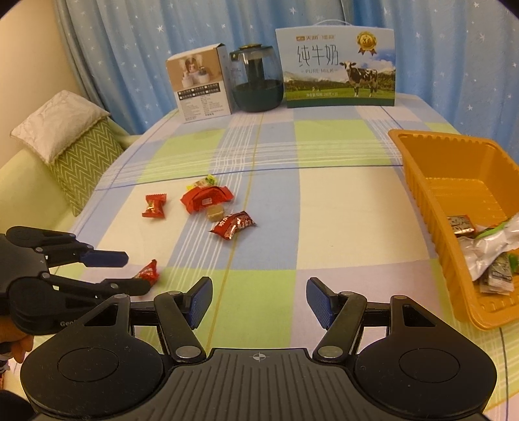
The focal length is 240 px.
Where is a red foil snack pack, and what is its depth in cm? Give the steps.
Position in the image: (238, 221)
Endpoints: (217, 234), (249, 215)
Size in the image = sqrt((249 - 217)^2 + (234 - 215)^2) = 37 px
Real size: about 4.2 cm
Distance = focal length * real size / size in the image = 240 * 4.2 / 37 = 27.2 cm
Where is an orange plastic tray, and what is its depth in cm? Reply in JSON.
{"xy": [454, 174], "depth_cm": 27.5}
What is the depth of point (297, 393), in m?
0.043
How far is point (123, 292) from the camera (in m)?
0.190
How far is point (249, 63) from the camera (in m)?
0.472
